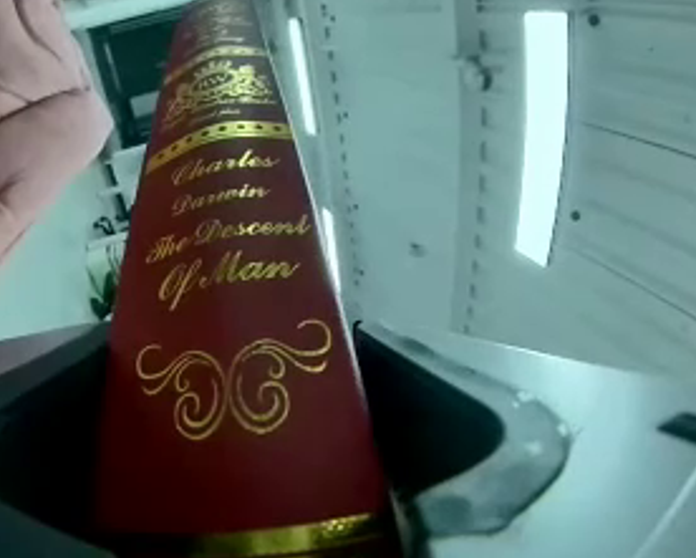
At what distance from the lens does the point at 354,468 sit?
8.7 centimetres

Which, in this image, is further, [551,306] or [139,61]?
[139,61]

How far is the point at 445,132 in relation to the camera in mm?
2564

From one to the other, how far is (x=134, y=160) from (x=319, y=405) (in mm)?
4763

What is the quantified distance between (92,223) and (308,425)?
12.647ft

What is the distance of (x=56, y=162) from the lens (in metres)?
0.530

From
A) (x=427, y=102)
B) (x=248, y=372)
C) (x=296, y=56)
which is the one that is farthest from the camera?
(x=296, y=56)

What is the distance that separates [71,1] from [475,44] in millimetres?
2536

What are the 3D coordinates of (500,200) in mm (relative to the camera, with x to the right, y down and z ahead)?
(984, -448, 2461)

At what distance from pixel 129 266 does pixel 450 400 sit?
0.285 ft

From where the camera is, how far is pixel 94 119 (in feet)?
1.947

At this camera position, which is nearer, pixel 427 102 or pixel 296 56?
pixel 427 102

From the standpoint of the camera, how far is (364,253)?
4.633 metres

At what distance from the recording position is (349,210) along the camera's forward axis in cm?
445.9

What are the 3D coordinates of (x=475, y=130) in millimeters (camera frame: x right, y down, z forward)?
(819, -857, 2269)

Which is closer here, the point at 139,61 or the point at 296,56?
the point at 296,56

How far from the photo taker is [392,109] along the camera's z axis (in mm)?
2947

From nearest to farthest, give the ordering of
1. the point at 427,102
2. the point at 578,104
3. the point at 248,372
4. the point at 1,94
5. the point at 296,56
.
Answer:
the point at 248,372, the point at 1,94, the point at 578,104, the point at 427,102, the point at 296,56

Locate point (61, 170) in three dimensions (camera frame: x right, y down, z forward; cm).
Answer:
(-51.5, -16.6, 54.7)

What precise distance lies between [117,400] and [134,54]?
5.105 meters

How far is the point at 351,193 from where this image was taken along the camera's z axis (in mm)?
4256

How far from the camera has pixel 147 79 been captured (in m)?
3.883

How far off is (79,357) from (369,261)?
4513mm
